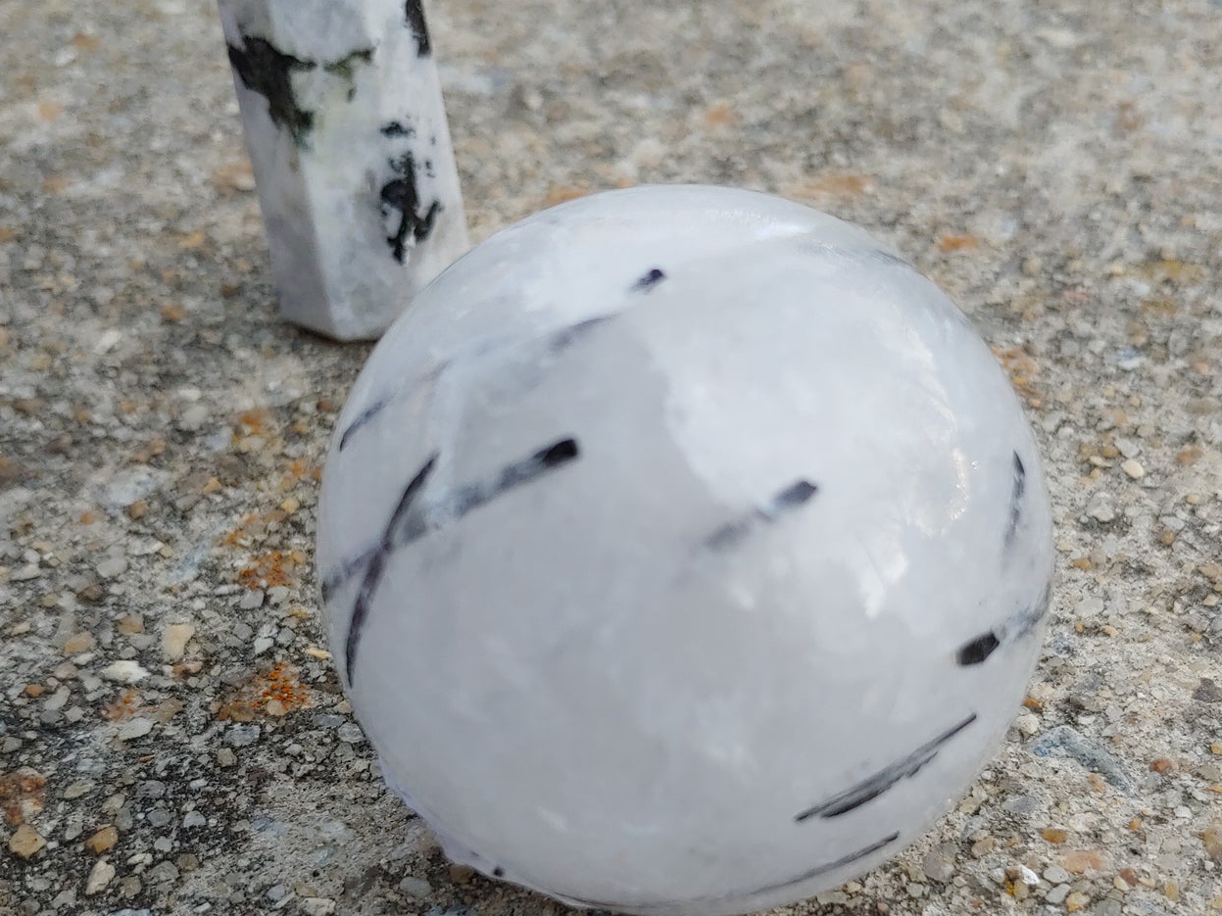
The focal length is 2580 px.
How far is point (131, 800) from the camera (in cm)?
26.6
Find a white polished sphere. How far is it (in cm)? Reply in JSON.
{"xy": [681, 550], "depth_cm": 20.2}
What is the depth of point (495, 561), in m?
0.21
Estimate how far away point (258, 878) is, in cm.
25.7
